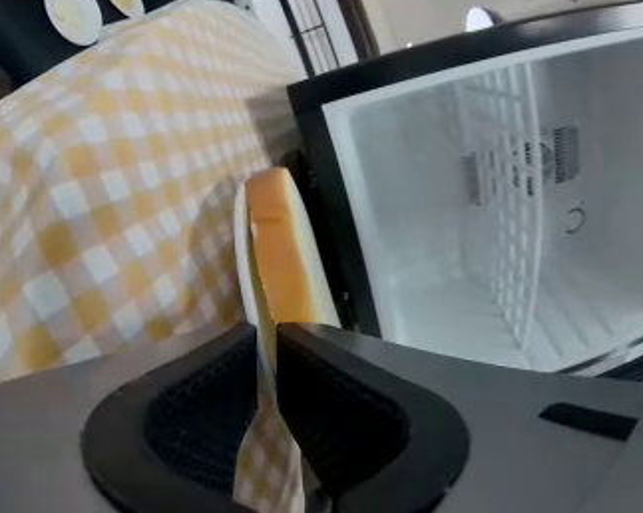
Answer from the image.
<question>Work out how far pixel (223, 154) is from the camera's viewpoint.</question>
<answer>161 millimeters</answer>
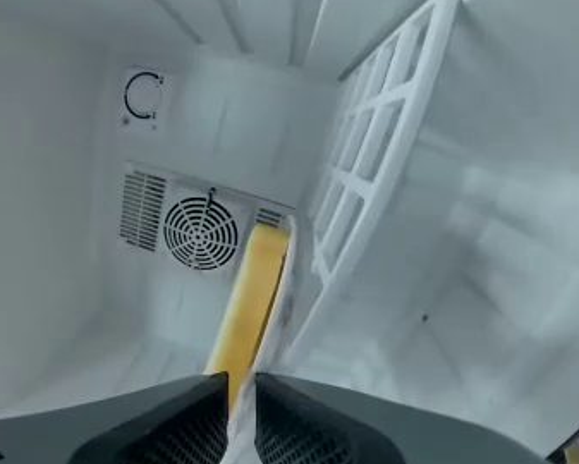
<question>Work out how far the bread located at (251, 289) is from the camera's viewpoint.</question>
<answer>121 millimeters</answer>
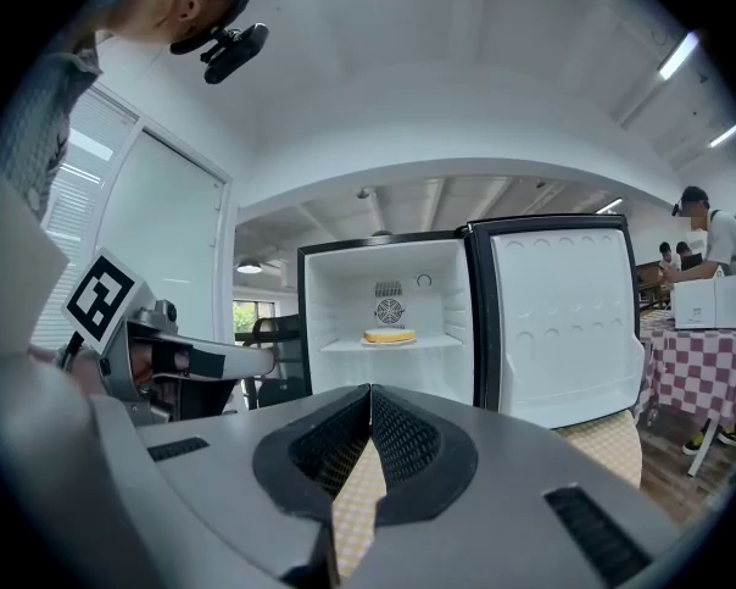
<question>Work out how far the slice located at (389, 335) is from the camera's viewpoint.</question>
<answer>437 millimeters</answer>
